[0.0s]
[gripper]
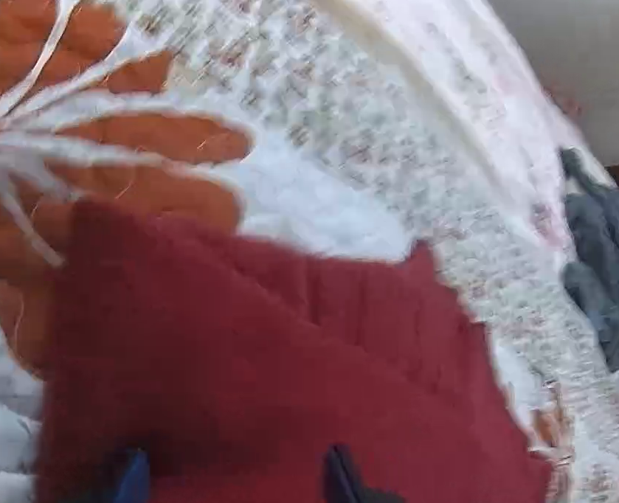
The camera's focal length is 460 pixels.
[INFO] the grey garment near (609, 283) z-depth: 85.8 cm
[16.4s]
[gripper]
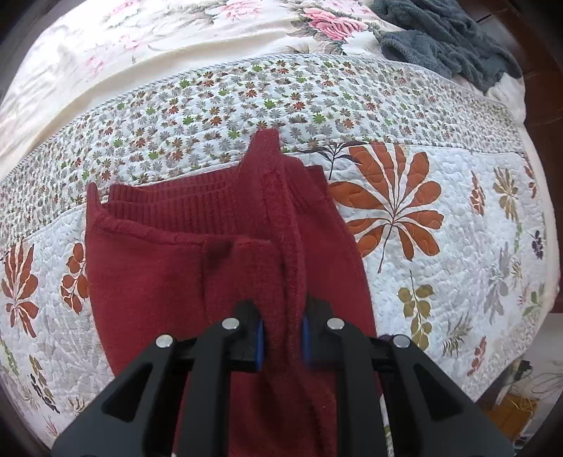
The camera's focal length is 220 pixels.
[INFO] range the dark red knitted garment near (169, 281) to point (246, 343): 10.6 cm
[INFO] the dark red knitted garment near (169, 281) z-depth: 14.9 cm
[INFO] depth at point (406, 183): 22.5 cm
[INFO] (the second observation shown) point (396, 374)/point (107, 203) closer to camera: point (396, 374)
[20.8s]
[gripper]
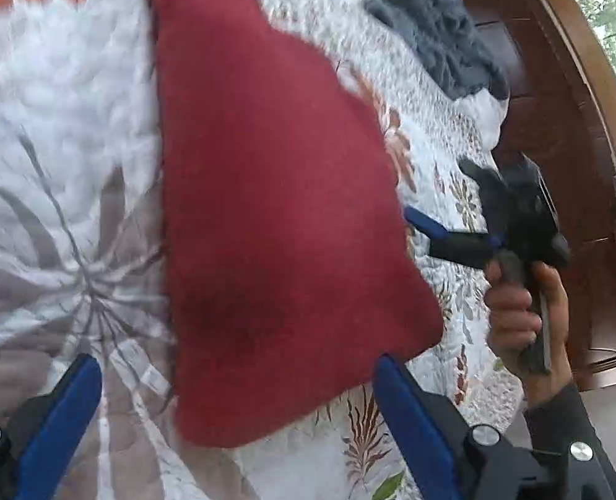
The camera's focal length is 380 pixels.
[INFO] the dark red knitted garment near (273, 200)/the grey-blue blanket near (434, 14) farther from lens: the grey-blue blanket
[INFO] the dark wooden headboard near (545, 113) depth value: 107.7 cm
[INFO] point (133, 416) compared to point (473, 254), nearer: point (133, 416)
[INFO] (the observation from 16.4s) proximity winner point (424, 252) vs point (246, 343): point (246, 343)
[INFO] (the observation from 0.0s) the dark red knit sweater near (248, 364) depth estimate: 13.8 cm
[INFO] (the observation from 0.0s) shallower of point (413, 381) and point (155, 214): point (155, 214)
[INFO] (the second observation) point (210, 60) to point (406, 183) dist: 30.7 cm
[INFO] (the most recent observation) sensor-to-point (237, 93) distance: 18.1 cm
